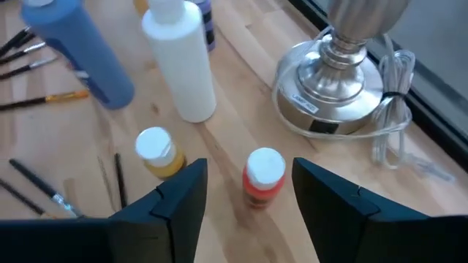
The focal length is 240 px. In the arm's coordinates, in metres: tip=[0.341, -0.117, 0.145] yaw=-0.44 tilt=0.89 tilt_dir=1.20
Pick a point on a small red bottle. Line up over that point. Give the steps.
Small red bottle: at (264, 171)
Where the gripper would land: (255, 223)
Offset right in the picture: about 0.007 m
Offset up in the picture: about 0.020 m
Picture right, in the arm's axes = (cos(yaw), sin(yaw)) = (cos(-0.44), sin(-0.44)) = (0.905, -0.426)
Picture up, in the arm's axes = (-sin(yaw), cos(yaw)) = (0.426, 0.905)
Move = offset right * picture right + offset up * picture up = 0.007 * (0.905, -0.426) + 0.020 * (0.426, 0.905) = (0.015, 0.015) m
Goal = tip + move = (0.341, -0.117) + (0.015, 0.015) = (0.356, -0.102) m
Length of the move = sqrt(0.015^2 + 0.015^2) = 0.021 m
Lined up to begin with (within 0.02 m)? 0.021 >= 0.02, so no
